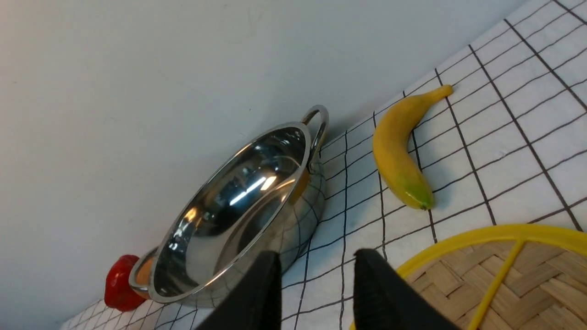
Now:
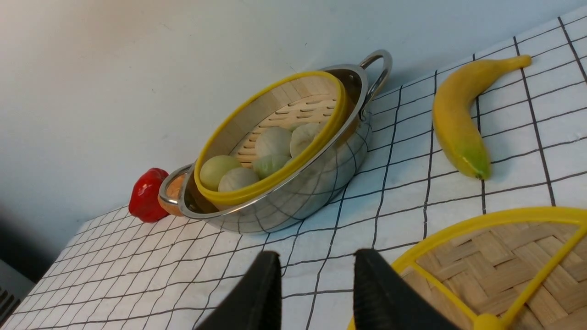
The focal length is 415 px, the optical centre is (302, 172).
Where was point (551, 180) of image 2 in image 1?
[488, 199]
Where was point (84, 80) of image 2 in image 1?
[40, 183]
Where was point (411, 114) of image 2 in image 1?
[358, 157]
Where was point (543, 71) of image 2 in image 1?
[464, 97]
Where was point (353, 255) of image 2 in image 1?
[325, 307]
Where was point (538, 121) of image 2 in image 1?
[468, 144]
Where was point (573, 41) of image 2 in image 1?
[485, 65]
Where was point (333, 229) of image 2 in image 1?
[302, 283]
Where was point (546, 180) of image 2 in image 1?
[484, 200]
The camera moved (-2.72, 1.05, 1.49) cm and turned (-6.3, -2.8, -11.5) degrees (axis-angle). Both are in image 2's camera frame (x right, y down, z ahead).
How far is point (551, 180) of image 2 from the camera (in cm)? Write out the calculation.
Match in image 1: (488, 199)
Lens distortion: small
Corrected for the turn = (488, 199) rotated by (6.3, 2.8, 11.5) degrees = (507, 193)
Disparity in x = 507 - 551 = -44 px
Pixels from centre = 507 - 302 = 205 px
Depth = (focal length * move right - pixels from centre * move ahead) / disparity = (415 * (-2.72) - 205 * 1.49) / (-44) = (-1128.8 - 305.45) / (-44) = -1434.25 / (-44) = 32.6 cm
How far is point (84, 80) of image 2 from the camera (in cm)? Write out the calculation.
Match in image 1: (40, 183)
Lens distortion: small
Corrected for the turn = (40, 183) rotated by (6.3, 2.8, 11.5) degrees = (73, 88)
Disparity in x = 73 - 84 = -11 px
Pixels from centre = 73 - 302 = -229 px
Depth = (focal length * move right - pixels from centre * move ahead) / disparity = (415 * (-2.72) - (-229) * 1.49) / (-11) = (-1128.8 - (-341.21)) / (-11) = -787.59 / (-11) = 71.6 cm
